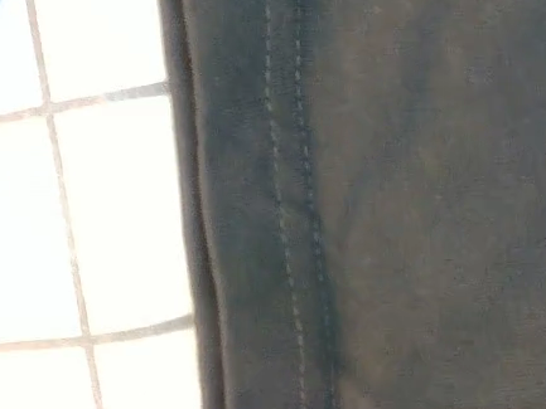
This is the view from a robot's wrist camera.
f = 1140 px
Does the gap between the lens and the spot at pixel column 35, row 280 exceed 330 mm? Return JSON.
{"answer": false}
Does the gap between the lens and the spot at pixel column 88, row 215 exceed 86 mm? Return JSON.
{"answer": true}
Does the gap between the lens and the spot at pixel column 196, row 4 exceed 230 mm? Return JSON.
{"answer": false}
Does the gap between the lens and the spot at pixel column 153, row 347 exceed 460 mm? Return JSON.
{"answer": false}
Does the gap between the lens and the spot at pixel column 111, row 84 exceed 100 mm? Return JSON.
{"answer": true}
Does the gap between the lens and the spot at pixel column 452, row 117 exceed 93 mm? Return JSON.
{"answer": true}
